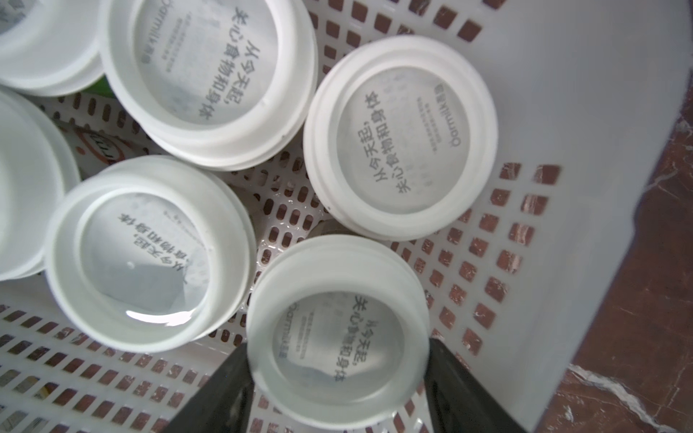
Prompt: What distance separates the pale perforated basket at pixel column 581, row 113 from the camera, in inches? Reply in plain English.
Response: The z-distance from the camera to the pale perforated basket at pixel column 581, row 113 is 3.1 in.

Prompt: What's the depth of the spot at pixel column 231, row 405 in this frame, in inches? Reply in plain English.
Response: Relative to the camera, the spot at pixel column 231, row 405 sits at a depth of 2.9 in.

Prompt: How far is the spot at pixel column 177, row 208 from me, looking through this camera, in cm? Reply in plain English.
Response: The spot at pixel column 177, row 208 sits 8.9 cm from the camera.

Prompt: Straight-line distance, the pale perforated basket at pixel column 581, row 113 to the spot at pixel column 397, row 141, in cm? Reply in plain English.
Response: The straight-line distance between the pale perforated basket at pixel column 581, row 113 and the spot at pixel column 397, row 141 is 5.8 cm.

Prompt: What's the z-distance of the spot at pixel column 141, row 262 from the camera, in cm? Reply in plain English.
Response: Looking through the camera, the spot at pixel column 141, row 262 is about 9.7 cm away.

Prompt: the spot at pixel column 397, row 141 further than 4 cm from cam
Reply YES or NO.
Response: YES.

